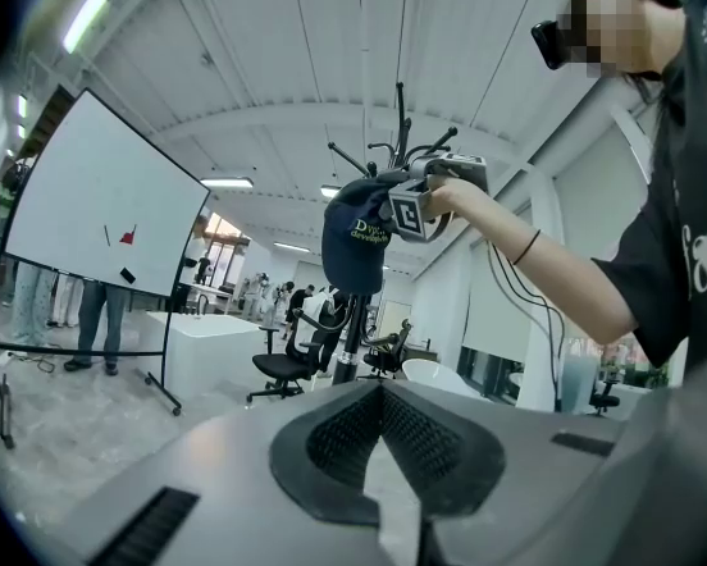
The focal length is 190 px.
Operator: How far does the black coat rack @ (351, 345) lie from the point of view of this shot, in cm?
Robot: 42.9 cm
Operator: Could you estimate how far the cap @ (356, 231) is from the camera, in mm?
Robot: 319 mm
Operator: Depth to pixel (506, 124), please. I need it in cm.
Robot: 114.9 cm
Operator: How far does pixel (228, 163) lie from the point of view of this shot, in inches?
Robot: 111.7 in
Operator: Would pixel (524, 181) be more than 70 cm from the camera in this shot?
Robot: yes
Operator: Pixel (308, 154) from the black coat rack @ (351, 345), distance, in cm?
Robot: 279.9 cm
